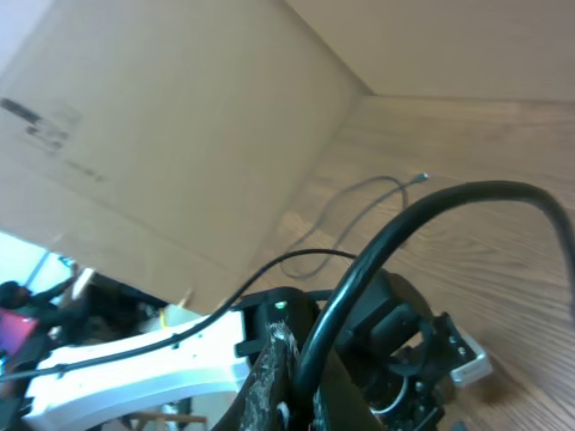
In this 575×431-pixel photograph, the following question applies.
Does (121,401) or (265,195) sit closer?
(121,401)

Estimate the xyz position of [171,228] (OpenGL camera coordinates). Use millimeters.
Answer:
(-287, -31, -989)

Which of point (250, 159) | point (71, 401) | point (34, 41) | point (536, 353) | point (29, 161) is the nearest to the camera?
point (71, 401)

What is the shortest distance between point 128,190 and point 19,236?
0.242 m

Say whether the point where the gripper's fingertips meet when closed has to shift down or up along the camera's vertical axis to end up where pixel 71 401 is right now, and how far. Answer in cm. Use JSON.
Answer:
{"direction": "down", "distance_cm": 12.1}

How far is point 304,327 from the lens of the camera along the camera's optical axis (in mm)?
340

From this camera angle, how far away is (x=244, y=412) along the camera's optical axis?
0.204 ft

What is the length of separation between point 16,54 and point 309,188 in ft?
2.257

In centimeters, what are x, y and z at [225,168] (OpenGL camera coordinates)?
(-15.4, 12.0, -99.7)

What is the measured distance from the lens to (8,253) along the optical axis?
3402mm

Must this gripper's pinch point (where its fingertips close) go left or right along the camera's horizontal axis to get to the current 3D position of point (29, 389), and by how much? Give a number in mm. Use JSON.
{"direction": "left", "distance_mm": 226}

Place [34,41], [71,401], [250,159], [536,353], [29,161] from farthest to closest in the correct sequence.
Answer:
[250,159] → [29,161] → [34,41] → [536,353] → [71,401]

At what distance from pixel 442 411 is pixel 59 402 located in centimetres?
34.2

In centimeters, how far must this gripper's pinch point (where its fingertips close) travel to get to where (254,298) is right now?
27.5

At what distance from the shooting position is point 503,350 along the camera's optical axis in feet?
1.525

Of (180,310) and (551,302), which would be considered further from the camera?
(180,310)

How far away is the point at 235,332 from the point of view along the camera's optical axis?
343 mm

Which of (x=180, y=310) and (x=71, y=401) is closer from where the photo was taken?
(x=71, y=401)

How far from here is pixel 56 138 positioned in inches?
33.05

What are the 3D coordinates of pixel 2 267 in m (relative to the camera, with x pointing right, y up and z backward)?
(-2.409, -0.442, -3.416)

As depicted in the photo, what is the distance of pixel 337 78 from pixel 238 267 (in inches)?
22.78

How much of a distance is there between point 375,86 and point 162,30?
52.2 cm

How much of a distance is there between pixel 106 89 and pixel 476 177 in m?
0.761

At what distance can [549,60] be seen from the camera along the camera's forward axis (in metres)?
0.521

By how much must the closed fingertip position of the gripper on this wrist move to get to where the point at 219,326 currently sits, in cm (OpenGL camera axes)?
(-6.5, -6.4, -25.6)

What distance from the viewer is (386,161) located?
0.844 metres

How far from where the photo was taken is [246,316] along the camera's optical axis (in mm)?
354
